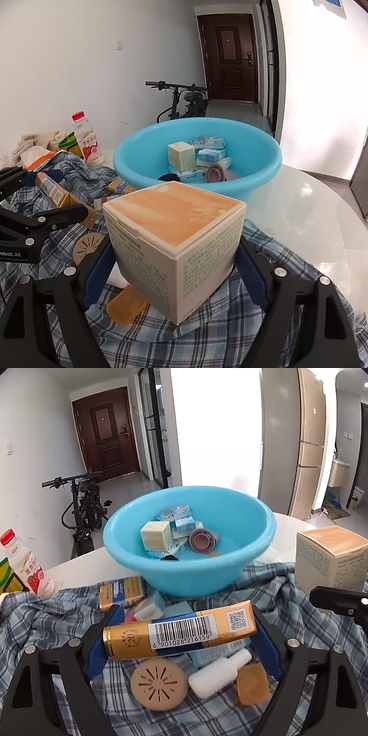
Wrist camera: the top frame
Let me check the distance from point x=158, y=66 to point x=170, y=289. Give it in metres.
2.101 m
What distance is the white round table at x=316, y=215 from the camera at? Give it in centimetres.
29.0 cm
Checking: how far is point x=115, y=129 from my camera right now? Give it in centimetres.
122.2 cm
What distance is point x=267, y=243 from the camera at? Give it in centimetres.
22.5 cm
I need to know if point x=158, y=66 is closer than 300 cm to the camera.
yes
